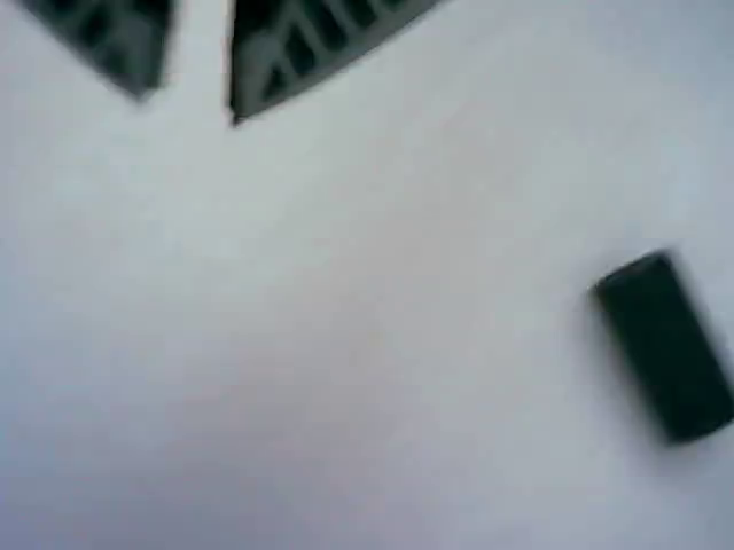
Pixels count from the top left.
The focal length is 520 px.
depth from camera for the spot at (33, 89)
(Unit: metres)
0.248 m.
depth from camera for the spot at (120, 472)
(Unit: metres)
0.241 m.
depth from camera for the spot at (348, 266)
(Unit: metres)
0.258 m.
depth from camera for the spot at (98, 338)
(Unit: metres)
0.244 m.
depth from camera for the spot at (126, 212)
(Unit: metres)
0.249 m.
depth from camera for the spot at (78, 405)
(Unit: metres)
0.241 m.
